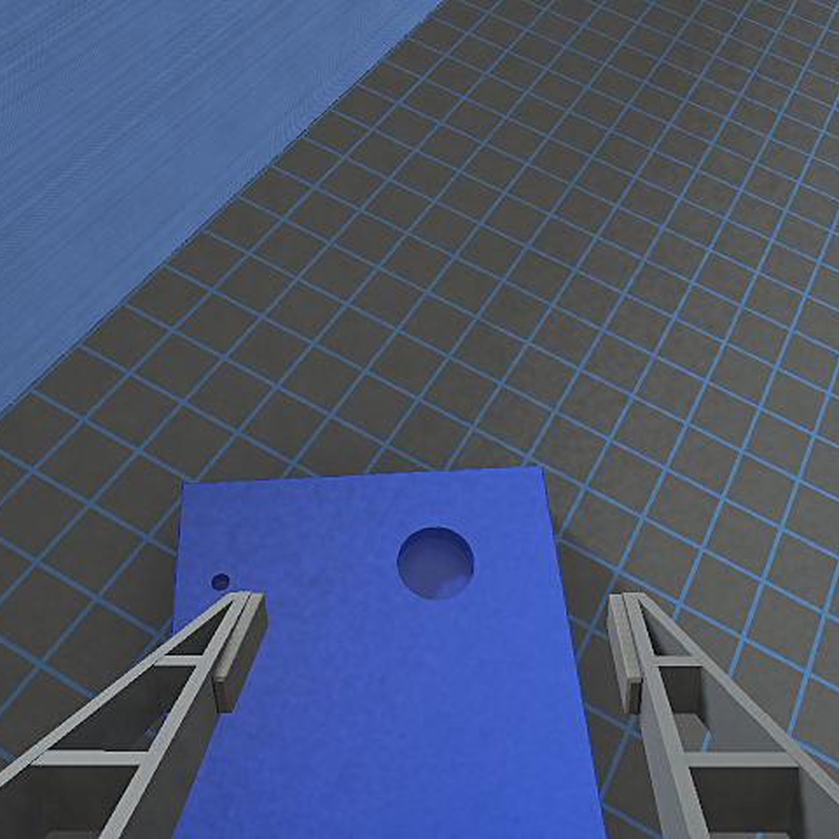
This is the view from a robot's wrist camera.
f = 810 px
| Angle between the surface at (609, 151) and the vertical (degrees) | 90 |
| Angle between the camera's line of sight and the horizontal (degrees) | 59 |
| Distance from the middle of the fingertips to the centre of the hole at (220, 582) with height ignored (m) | 0.06 |
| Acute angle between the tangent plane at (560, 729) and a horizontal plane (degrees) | 0 |
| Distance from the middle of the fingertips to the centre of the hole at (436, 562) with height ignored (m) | 0.04 |
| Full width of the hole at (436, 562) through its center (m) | 0.02 |
